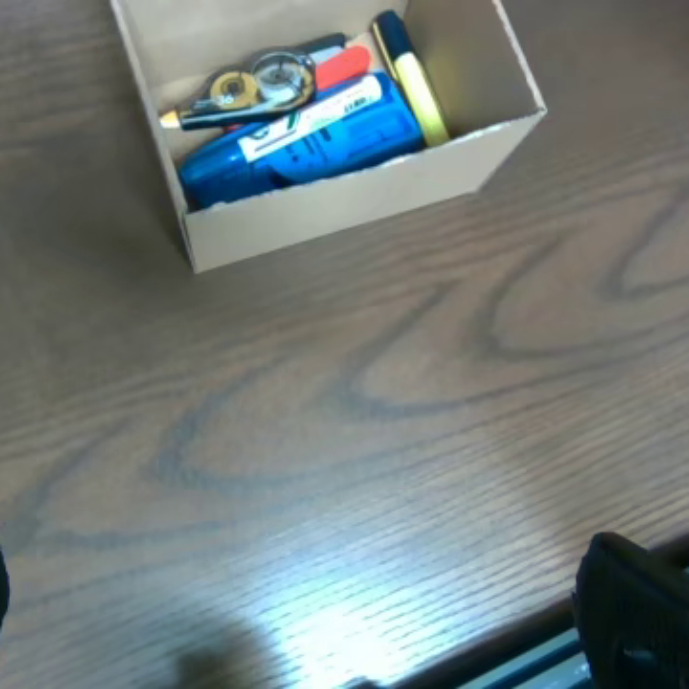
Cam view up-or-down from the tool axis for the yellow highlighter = up
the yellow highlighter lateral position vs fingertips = right: 69 mm
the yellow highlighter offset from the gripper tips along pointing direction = 373 mm
